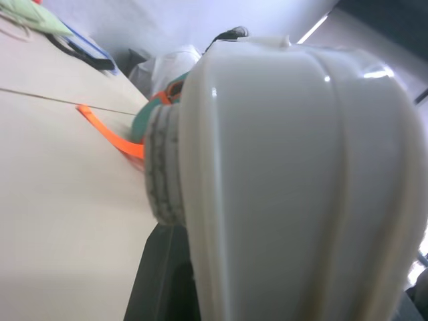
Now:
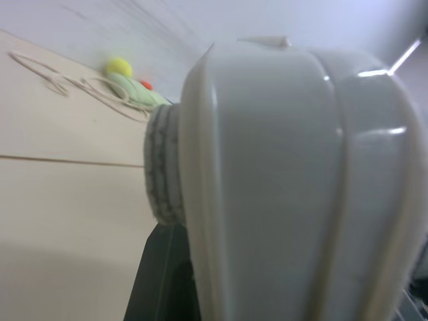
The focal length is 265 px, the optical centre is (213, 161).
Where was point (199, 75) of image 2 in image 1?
moved
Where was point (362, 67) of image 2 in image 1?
on the gripper
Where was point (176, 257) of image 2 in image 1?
on the gripper
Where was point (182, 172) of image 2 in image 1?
moved
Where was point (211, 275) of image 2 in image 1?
moved
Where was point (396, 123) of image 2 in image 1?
moved
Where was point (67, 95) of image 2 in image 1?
out of view
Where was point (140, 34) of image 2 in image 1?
out of view
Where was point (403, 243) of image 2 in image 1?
on the gripper
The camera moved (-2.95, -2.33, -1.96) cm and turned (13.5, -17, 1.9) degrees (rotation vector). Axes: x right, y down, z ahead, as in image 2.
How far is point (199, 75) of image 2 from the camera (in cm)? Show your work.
Same point in image 1: it moved, so can't triangulate
Depth ~ 5.4 cm
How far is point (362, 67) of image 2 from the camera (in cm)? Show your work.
Same point in image 1: it moves with the camera, so can't triangulate
Depth ~ 5.0 cm
